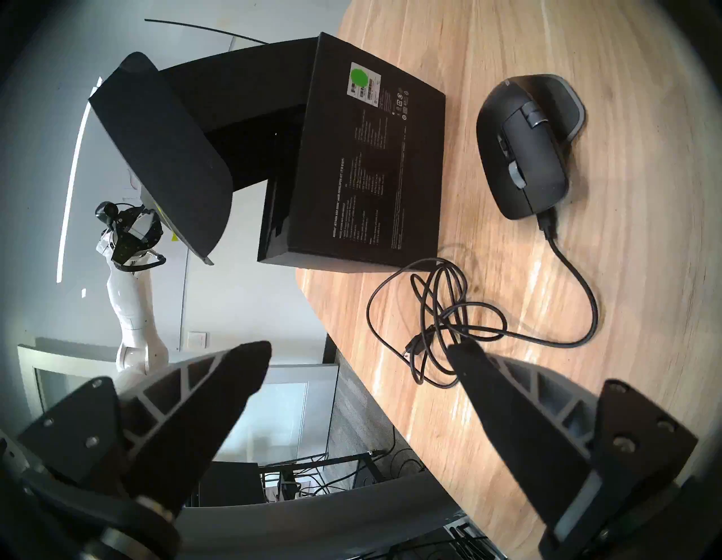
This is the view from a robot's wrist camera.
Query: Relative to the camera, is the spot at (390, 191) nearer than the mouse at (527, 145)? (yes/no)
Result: no
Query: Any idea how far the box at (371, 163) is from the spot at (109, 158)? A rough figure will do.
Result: roughly 2191 mm
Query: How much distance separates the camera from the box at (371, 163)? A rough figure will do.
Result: roughly 255 mm
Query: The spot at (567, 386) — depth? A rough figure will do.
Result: roughly 61 mm
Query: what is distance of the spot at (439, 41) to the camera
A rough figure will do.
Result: roughly 312 mm
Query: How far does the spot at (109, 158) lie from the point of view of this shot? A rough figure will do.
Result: roughly 1518 mm
